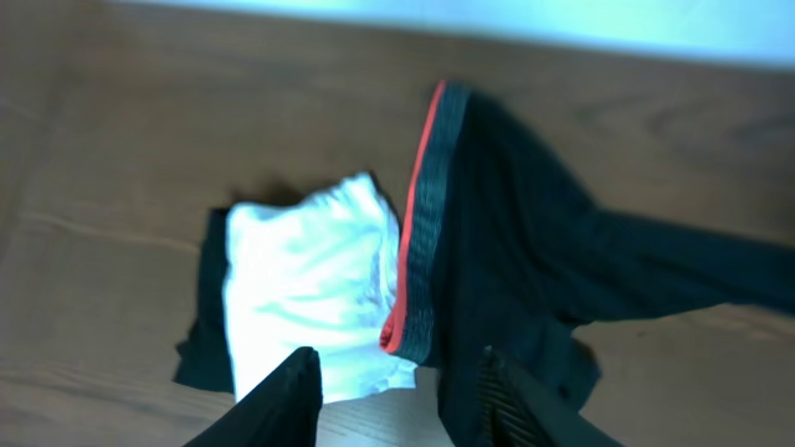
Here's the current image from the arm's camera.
Query: how far left-right is the black fabric garment near <205, 364> relative to the hand
[meters]
Result: 0.205 to the left
Query: How much does the wrist need to advance for the fingertips to be even with the black cloth near <526, 265>, in meters? Just the number.
Result: 0.330
Query: Tell the distance of the fingers tips to the white cloth garment near <311, 283>. [meters] Just the number.
Result: 0.339
